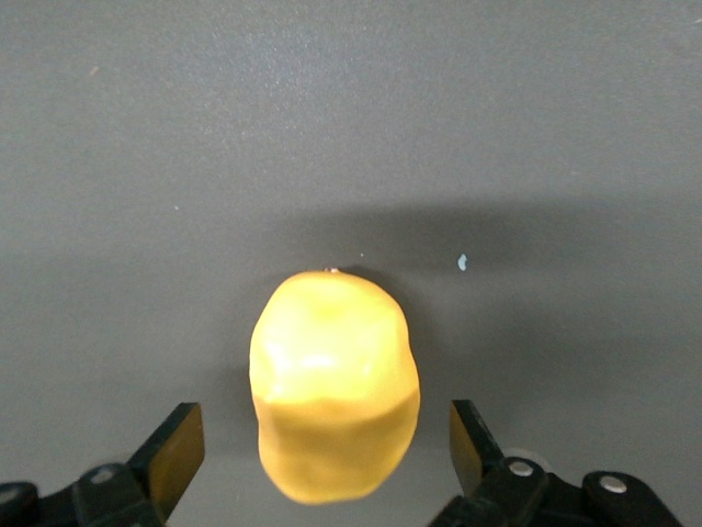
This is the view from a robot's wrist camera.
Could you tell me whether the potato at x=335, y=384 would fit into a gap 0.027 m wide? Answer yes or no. No
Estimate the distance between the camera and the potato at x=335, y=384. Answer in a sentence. It's 0.143 m away.
